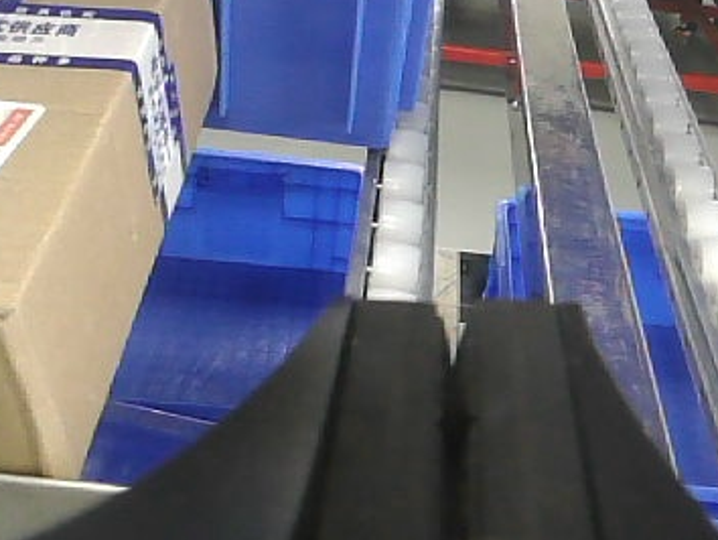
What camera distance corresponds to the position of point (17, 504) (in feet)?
1.07

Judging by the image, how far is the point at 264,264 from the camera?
3.771 ft

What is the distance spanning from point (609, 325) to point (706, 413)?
81mm

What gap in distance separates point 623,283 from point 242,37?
223mm

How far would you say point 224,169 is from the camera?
3.635 feet

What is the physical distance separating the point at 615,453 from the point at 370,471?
2.2 centimetres

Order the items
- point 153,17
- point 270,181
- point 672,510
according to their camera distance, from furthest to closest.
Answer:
point 270,181
point 153,17
point 672,510

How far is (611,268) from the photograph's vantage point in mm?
413

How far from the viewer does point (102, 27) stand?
0.39 m

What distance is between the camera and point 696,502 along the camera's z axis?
8.5 cm

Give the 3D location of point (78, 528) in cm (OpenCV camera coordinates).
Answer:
(-1.9, 1.8, 7.4)

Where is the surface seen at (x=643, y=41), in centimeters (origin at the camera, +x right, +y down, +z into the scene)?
(21.1, -16.8, 71.6)

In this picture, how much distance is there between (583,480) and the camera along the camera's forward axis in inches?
3.42

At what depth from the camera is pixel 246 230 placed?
3.710 feet

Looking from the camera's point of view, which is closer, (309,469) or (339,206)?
(309,469)

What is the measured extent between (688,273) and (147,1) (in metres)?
0.30

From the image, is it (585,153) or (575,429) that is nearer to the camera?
(575,429)

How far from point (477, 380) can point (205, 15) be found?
397 millimetres

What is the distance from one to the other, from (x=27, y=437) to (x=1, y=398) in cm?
1.7

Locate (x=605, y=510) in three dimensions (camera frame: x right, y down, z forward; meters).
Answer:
(0.020, 0.019, 0.083)

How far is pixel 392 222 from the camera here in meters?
0.50

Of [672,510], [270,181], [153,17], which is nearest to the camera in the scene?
[672,510]

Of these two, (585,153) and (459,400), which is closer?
(459,400)
